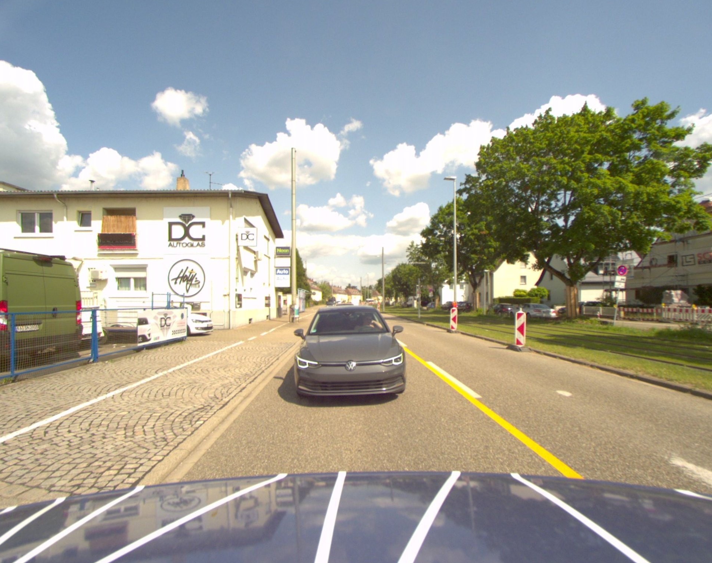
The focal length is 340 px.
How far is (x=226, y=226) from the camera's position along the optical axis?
17797 mm

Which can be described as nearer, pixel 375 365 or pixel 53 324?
pixel 375 365

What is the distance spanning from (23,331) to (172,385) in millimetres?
3599

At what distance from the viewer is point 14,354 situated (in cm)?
575

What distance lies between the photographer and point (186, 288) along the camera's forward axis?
1748 centimetres

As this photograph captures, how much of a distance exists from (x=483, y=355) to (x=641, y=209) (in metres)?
16.4

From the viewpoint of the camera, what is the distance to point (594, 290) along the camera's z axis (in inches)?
1679

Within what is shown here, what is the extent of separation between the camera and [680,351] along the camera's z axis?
11212 millimetres

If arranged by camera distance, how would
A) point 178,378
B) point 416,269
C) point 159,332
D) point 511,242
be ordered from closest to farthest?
point 178,378 < point 159,332 < point 511,242 < point 416,269

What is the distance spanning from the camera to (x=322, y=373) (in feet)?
15.4

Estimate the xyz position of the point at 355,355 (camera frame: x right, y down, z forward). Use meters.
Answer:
(-0.02, 1.13, 5.08)

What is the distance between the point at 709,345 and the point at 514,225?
13415 mm

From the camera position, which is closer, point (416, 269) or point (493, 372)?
point (493, 372)

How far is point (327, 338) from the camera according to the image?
23.3 feet

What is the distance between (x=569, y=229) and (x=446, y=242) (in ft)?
53.9

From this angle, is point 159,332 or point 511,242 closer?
point 159,332

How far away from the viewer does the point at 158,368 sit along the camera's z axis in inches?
310

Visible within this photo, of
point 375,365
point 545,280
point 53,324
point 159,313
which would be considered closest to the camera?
point 375,365

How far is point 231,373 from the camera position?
7.57m

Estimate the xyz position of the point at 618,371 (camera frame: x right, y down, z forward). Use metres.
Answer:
(5.76, 2.01, 7.56)

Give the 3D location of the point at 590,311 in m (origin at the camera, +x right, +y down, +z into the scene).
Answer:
(22.16, 2.98, 32.90)

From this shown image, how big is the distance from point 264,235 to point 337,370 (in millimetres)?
21144

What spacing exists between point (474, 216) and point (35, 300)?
83.1ft
